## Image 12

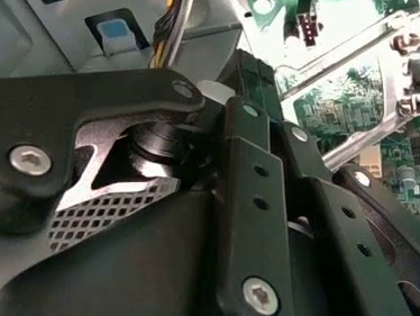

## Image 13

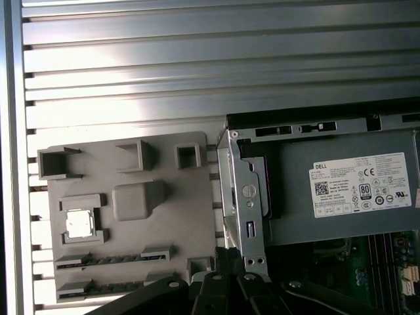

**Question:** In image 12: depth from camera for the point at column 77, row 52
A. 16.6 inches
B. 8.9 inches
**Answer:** B.

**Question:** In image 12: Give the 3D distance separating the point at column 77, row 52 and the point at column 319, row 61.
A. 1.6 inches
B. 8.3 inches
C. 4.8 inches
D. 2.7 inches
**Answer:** C.

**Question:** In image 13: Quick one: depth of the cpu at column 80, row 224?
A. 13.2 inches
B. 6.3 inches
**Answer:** A.

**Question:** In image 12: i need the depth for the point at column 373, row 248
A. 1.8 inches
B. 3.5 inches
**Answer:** B.

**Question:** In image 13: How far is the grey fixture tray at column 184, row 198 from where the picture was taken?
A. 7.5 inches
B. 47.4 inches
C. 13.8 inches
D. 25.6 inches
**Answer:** C.

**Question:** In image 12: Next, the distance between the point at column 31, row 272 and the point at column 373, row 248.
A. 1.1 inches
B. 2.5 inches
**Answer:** B.

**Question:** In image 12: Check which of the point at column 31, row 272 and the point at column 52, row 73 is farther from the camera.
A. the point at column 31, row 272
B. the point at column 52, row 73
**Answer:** B.

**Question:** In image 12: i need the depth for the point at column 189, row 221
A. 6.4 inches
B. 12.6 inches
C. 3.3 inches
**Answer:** C.

